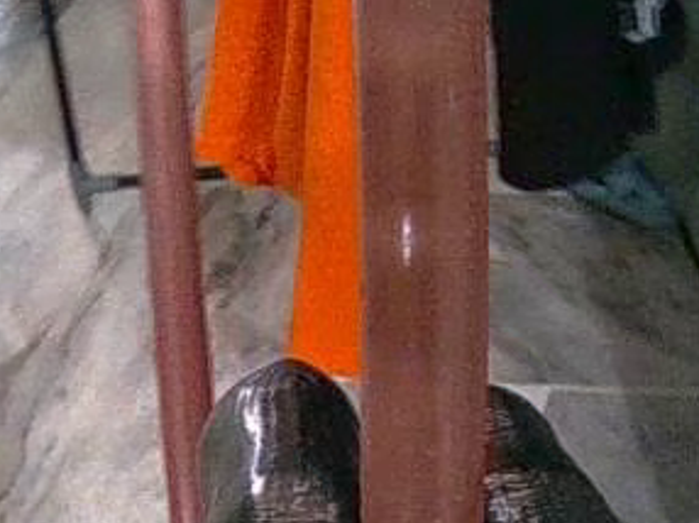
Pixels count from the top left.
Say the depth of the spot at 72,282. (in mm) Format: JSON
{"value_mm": 1124}
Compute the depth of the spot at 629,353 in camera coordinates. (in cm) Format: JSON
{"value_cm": 102.1}
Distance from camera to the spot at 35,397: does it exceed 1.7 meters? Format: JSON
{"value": false}
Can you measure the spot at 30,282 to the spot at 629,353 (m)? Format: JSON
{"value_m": 0.663}
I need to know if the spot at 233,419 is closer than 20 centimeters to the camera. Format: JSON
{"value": true}
